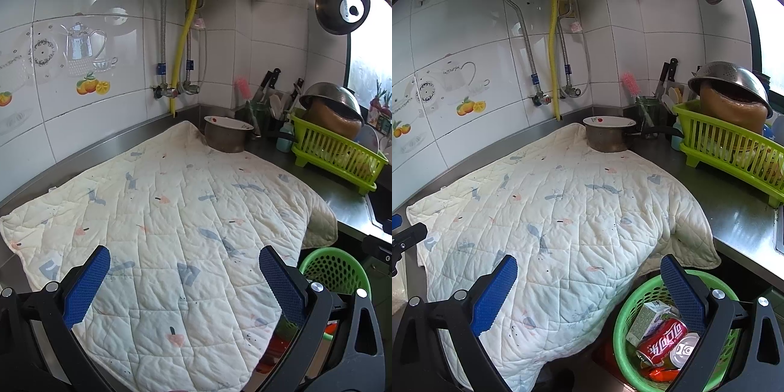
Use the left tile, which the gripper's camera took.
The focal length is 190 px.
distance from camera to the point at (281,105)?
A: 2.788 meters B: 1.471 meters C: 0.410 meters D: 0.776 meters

D

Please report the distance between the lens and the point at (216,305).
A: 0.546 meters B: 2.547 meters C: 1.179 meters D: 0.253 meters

D

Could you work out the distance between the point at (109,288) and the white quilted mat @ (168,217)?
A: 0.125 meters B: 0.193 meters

B

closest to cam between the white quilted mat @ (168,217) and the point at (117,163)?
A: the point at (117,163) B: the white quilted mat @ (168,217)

B

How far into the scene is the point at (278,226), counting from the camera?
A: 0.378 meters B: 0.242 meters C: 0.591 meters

A

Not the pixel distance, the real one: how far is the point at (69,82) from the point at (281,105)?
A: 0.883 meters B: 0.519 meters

A

